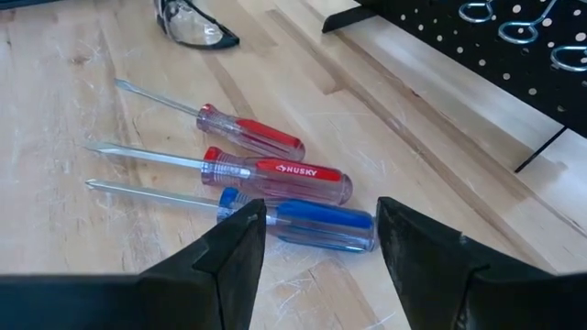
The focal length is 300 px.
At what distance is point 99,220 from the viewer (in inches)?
8.23

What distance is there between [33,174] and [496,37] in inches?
15.89

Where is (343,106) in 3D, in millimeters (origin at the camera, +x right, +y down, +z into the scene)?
(50, -55, 292)

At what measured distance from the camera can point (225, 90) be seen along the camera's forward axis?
0.298 m

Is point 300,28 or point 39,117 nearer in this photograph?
point 39,117

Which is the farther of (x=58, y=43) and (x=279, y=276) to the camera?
(x=58, y=43)

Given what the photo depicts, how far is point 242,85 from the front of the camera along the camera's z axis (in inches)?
11.98

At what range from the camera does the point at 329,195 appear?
0.675ft

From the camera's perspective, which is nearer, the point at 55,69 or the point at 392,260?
the point at 392,260

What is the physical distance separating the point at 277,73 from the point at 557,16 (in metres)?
0.236

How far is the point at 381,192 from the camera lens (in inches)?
9.20

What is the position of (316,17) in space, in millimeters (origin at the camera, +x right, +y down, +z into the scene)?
(33, -193, 394)

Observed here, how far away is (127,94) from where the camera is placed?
28.8cm

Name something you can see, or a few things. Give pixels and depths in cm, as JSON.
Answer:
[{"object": "blue screwdriver", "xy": [312, 225], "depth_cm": 18.8}]

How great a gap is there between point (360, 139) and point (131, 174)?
0.193m

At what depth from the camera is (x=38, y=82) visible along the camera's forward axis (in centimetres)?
29.4

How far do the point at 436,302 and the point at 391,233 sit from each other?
2.6cm

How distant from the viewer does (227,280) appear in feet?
0.209
